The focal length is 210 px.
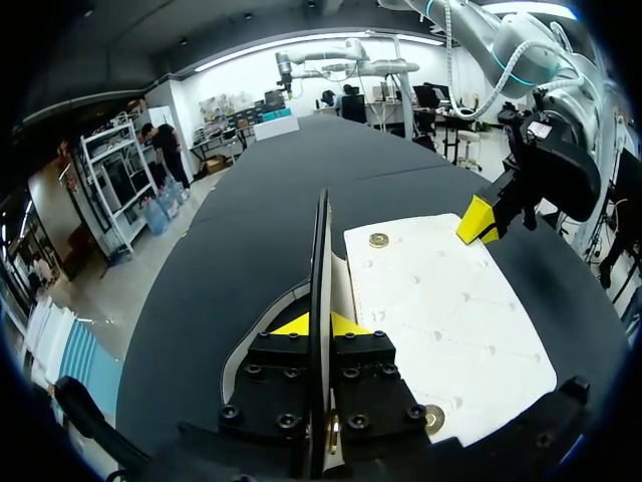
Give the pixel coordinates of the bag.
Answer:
[323,242]

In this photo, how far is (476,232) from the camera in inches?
6.01

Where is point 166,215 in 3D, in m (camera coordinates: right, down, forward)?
(-2.292, -0.343, 2.523)

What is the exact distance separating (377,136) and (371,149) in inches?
8.33

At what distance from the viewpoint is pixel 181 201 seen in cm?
305.0

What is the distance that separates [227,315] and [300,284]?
3.75 inches

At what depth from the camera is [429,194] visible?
34.9 centimetres

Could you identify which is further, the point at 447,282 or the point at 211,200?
the point at 211,200

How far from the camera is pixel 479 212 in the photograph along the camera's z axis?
0.147m

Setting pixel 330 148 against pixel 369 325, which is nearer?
pixel 369 325

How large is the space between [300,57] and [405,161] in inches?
47.47

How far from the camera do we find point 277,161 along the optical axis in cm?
70.9

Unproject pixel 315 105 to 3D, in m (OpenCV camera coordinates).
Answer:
(-0.133, -3.228, 4.456)

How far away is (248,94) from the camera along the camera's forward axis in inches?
161.55

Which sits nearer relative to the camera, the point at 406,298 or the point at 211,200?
the point at 406,298

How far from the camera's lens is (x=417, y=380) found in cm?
9.0

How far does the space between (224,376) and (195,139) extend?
19.098 ft

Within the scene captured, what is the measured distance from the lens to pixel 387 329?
0.402ft
